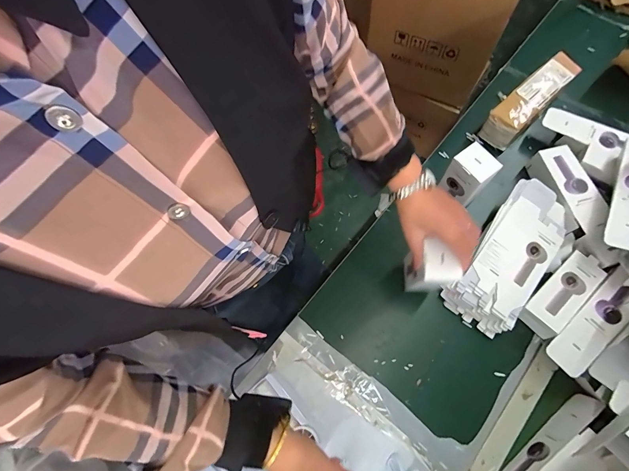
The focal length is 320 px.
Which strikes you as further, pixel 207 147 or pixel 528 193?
pixel 528 193

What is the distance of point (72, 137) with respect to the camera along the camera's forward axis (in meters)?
0.157

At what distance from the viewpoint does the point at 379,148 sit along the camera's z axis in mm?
421

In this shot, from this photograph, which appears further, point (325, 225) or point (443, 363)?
point (325, 225)

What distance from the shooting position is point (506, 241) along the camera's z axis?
608mm

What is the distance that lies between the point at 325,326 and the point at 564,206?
557mm

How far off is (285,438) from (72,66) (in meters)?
0.415

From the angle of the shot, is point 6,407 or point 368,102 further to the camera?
point 368,102

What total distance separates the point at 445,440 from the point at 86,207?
646 mm

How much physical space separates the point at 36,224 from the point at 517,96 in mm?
865

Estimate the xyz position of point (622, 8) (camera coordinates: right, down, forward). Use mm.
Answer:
(876, -646, 849)

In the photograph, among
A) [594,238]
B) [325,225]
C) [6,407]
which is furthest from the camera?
[325,225]

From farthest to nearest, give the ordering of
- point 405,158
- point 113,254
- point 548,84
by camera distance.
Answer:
1. point 548,84
2. point 405,158
3. point 113,254

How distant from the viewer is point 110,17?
5.77 inches

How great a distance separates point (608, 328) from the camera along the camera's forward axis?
54.6 cm

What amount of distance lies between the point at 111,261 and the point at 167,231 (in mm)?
34

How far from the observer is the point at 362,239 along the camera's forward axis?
72.9cm

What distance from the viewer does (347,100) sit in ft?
1.311

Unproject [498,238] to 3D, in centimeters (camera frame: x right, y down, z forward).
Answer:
(36.6, 0.6, 60.9)

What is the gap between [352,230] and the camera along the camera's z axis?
1.483 metres

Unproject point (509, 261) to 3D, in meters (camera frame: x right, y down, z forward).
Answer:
(0.381, 0.051, 0.600)

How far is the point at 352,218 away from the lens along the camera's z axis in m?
1.495

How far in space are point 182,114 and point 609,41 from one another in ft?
3.956
